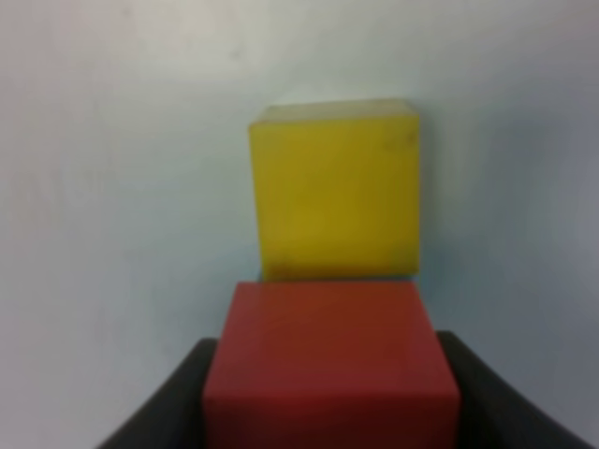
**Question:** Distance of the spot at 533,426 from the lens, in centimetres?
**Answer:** 10.6

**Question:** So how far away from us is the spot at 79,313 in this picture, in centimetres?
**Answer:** 19.4

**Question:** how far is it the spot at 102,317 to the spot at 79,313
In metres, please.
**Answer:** 0.008

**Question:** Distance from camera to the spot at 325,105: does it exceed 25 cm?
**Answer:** no

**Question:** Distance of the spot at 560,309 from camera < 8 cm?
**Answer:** no

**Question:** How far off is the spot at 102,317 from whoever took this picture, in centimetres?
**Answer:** 19.5

